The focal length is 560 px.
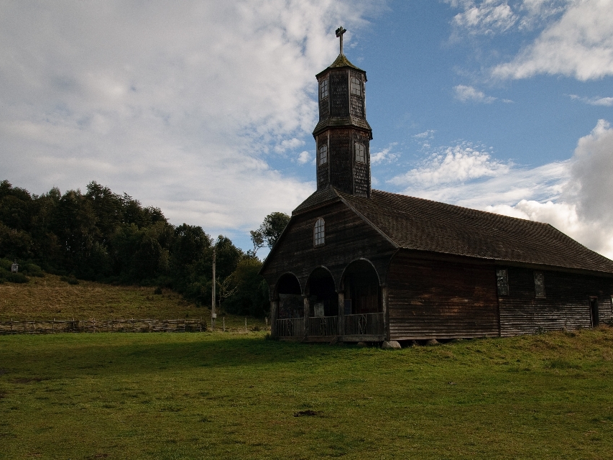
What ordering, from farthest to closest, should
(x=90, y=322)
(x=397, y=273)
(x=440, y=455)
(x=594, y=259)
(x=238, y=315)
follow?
1. (x=238, y=315)
2. (x=90, y=322)
3. (x=594, y=259)
4. (x=397, y=273)
5. (x=440, y=455)

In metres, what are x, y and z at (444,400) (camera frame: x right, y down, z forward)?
(3.25, 4.01, 13.07)

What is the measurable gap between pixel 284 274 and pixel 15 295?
4262 centimetres

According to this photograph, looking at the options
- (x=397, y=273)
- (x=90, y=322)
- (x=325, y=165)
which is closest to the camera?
(x=397, y=273)

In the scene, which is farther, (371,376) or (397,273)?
(397,273)

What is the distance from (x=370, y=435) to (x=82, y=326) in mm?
36106

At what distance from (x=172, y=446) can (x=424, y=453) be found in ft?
13.2

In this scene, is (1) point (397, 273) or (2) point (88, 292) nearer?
(1) point (397, 273)

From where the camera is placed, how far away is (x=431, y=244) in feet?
81.4

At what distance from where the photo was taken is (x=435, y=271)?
2519cm

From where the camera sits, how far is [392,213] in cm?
2764

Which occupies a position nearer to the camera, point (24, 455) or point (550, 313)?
point (24, 455)

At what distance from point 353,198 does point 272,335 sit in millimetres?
8898

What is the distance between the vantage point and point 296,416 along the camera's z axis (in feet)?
37.5

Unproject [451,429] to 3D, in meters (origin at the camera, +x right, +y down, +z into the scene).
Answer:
(2.62, 3.60, 10.03)

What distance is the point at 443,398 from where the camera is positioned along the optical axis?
13355 mm

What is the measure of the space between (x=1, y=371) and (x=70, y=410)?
9.22 meters

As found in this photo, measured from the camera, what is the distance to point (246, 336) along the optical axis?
37.2 meters

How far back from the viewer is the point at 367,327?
2460cm

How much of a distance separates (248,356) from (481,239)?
13609mm

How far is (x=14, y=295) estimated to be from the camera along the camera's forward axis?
60333 mm

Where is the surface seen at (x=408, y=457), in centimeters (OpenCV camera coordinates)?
(150, 334, 817)

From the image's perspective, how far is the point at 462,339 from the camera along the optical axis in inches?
997
